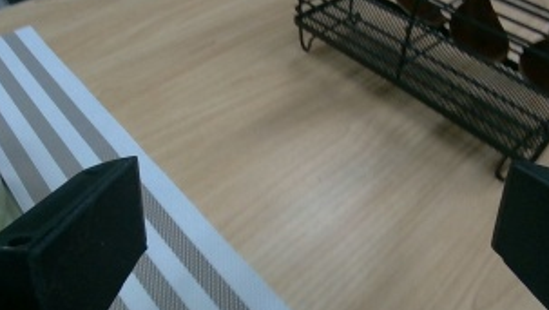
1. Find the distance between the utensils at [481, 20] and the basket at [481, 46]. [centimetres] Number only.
2.2
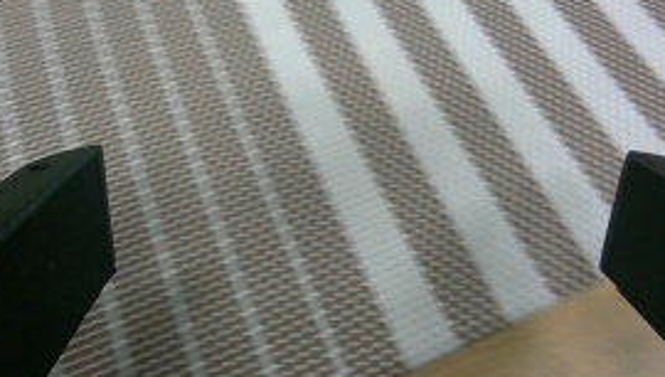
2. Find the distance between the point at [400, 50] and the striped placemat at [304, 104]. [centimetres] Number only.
3.0
